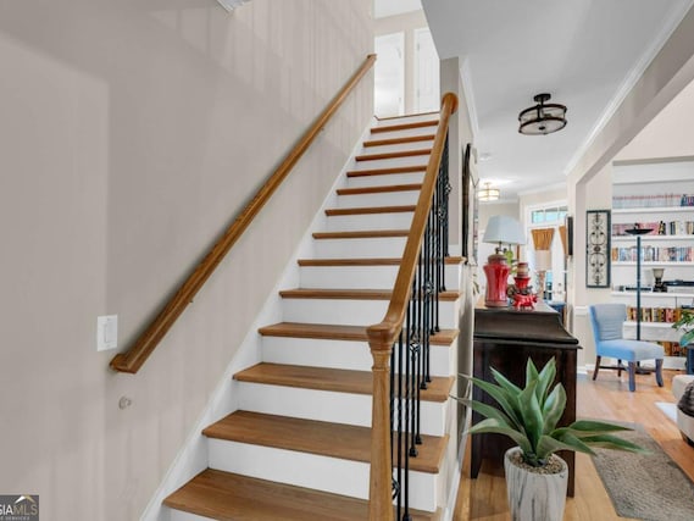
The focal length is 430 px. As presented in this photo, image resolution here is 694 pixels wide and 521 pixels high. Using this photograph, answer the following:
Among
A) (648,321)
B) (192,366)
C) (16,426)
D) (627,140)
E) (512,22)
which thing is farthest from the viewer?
(648,321)

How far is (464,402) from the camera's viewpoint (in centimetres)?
188

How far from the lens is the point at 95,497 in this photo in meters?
1.48

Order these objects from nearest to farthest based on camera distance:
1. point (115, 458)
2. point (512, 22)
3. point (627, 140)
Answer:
point (115, 458) → point (512, 22) → point (627, 140)

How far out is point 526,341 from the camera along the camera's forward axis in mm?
2682

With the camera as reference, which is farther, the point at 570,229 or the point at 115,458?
the point at 570,229

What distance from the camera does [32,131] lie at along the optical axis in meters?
1.29

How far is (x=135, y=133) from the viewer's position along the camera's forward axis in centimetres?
163

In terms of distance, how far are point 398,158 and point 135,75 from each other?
95.7 inches

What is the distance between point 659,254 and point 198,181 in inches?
248

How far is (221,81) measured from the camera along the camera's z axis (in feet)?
6.88

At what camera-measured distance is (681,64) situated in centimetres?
239

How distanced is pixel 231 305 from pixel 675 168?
20.4ft

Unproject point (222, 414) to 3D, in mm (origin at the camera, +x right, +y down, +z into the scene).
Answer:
(-596, 736, 2059)

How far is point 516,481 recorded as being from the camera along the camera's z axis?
186 centimetres

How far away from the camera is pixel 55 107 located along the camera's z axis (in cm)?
135

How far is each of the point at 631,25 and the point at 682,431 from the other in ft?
9.75

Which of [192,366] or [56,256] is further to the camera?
[192,366]

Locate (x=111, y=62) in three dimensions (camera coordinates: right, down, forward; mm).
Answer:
(-834, -700, 1527)

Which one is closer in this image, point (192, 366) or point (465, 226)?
point (192, 366)

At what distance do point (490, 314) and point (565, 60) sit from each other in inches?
71.6

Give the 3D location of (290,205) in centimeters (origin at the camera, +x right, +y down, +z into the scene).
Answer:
(-36, -35, 274)

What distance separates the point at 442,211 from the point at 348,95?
5.66ft
